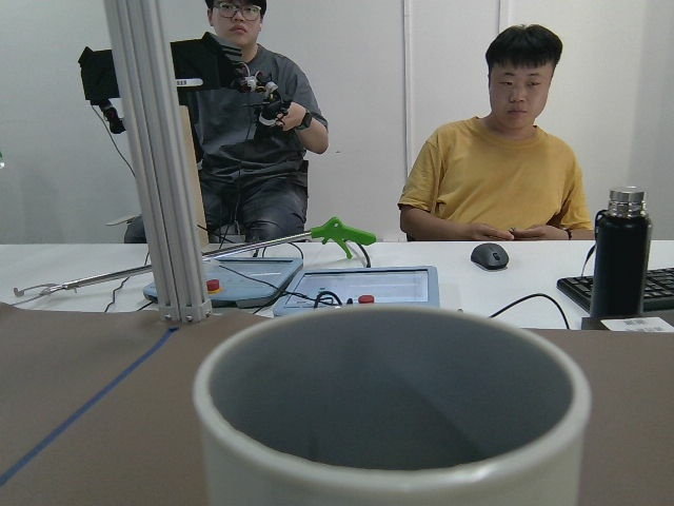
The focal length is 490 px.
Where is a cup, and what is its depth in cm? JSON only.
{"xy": [375, 405], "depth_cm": 14.2}
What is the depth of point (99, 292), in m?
1.115
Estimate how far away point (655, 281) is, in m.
0.872
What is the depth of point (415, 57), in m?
2.287
